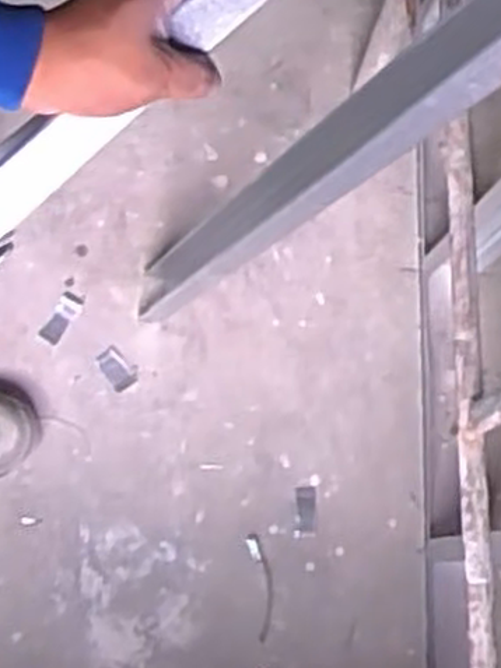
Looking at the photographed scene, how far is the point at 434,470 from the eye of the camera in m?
1.408

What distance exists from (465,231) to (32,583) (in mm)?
756

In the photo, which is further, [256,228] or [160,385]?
[160,385]

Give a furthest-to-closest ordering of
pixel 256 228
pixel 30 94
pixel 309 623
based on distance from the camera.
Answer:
1. pixel 309 623
2. pixel 256 228
3. pixel 30 94

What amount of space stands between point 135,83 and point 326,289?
3.107 feet

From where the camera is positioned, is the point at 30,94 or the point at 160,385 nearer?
the point at 30,94

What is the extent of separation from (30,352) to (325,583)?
0.512 meters

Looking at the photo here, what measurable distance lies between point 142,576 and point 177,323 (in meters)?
0.352

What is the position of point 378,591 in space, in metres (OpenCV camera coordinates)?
(0.169, 0.344, 1.383)

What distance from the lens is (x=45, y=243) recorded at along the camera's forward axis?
57.68 inches

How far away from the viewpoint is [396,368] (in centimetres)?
143.8

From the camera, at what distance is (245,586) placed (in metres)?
1.378

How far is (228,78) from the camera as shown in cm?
153.4

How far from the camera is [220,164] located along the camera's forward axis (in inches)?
59.13

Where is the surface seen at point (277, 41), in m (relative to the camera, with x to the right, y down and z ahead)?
(0.040, -0.438, 1.530)

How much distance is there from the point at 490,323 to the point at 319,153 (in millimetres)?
648

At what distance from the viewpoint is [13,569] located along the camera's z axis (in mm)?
1376

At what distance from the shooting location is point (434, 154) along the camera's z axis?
1532 mm

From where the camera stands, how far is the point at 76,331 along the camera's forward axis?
1438 millimetres

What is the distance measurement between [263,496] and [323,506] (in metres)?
0.082

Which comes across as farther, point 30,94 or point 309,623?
point 309,623

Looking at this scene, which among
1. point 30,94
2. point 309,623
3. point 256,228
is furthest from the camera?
point 309,623

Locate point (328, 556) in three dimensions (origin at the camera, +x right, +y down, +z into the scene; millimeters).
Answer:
(103, 298, 1385)
